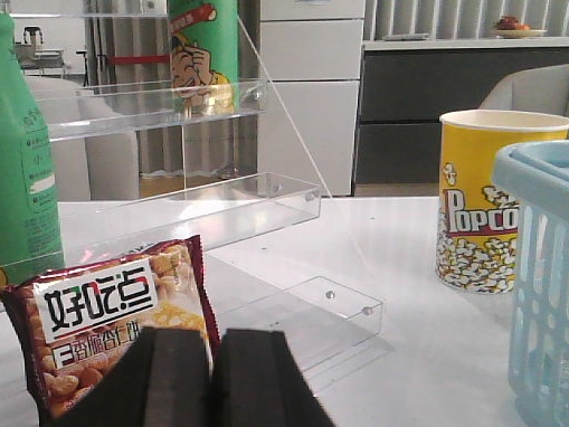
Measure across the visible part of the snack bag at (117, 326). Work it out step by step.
True span ≈ 13.2 cm
Endpoints: (24, 354), (208, 299)
Span in the image = √((208 − 24)² + (354 − 299)²) = 192 px
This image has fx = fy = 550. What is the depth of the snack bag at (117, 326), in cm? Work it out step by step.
Distance = focal length × true span / span in the image = 550 × 13.2 / 192 = 37.8 cm
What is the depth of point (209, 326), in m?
0.402
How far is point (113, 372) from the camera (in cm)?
9.6
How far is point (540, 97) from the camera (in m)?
1.583
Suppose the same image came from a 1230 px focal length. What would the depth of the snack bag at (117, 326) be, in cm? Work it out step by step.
Distance = focal length × true span / span in the image = 1230 × 13.2 / 192 = 84.6 cm
